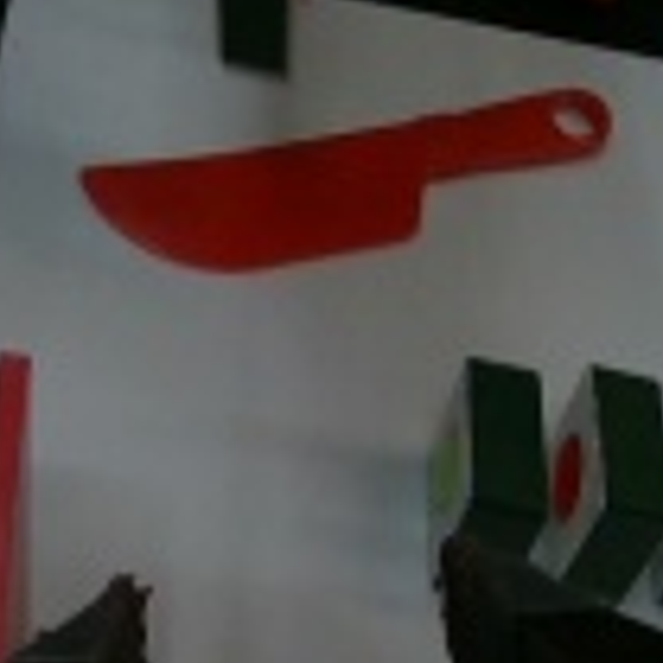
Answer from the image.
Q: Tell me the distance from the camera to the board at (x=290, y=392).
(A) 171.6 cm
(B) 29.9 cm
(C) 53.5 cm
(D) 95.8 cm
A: (B) 29.9 cm
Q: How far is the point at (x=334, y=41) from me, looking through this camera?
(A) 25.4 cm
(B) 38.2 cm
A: (B) 38.2 cm
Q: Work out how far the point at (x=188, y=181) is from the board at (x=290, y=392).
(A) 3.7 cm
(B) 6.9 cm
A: (B) 6.9 cm
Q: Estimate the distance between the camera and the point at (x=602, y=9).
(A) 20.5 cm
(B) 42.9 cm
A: (B) 42.9 cm
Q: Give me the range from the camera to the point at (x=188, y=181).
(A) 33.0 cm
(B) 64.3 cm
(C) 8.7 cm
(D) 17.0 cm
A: (A) 33.0 cm
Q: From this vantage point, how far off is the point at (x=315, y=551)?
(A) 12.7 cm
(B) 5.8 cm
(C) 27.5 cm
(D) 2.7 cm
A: (C) 27.5 cm
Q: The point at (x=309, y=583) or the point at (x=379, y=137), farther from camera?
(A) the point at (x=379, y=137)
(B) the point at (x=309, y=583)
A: (A) the point at (x=379, y=137)
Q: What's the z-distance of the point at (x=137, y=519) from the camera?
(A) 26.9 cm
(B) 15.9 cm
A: (A) 26.9 cm
